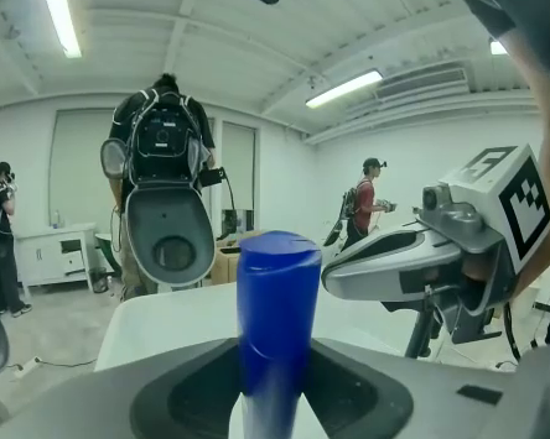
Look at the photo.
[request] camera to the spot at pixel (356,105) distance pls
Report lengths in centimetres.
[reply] 317.5 centimetres.
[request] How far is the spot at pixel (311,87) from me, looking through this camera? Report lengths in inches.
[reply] 109.4 inches.
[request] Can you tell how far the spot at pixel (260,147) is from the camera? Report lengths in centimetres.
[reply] 375.3 centimetres.
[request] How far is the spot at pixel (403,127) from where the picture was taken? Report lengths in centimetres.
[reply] 298.2 centimetres.
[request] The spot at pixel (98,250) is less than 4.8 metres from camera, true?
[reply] Yes.
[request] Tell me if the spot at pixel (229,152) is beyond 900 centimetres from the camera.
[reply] No.
